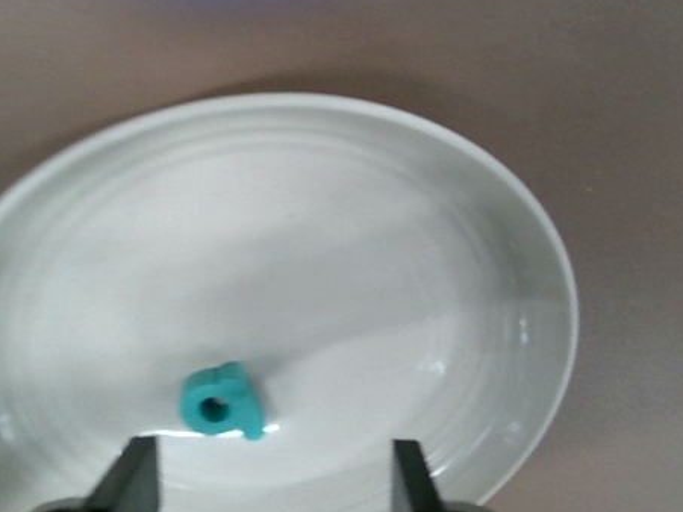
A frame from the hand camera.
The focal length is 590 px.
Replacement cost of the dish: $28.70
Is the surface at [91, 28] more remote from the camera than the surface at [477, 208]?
No

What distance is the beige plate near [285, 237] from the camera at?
Approx. 7 inches

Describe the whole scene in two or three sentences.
A glossy, pale oval dish sits on a plain brownish surface. A small teal object with a round hole in it lies inside the dish, and two dark gripper fingers reach in from the bottom edge of the view.

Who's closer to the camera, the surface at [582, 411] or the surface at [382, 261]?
The surface at [382, 261]

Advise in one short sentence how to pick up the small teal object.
Close the fingers gently around its sides without scraping the dish.

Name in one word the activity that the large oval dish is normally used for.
Serving

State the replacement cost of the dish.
$28.70

